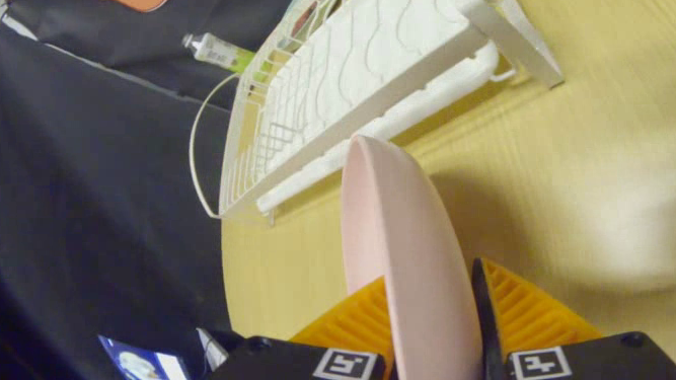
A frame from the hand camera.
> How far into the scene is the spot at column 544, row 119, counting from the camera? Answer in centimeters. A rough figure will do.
Somewhere near 16 cm.
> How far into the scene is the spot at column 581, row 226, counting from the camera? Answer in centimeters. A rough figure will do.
Somewhere near 13 cm.
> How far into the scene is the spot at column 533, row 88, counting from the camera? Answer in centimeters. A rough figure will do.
Somewhere near 16 cm.
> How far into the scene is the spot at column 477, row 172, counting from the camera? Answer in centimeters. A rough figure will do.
Somewhere near 19 cm.
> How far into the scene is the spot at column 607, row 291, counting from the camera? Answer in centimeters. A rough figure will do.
Somewhere near 11 cm.
